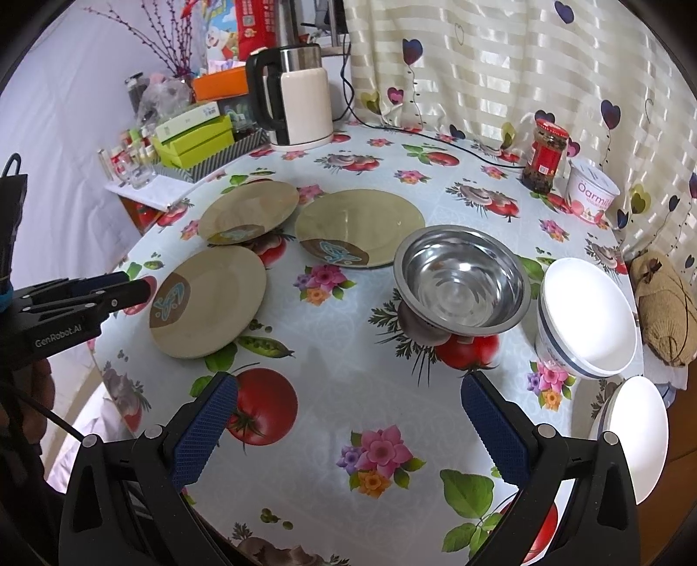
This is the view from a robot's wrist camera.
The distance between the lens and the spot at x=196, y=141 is 44.7 centimetres.
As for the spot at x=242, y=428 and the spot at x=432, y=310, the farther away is the spot at x=432, y=310.
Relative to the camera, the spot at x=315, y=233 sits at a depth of 29.8 centimetres.
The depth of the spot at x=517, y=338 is 21.6 centimetres.
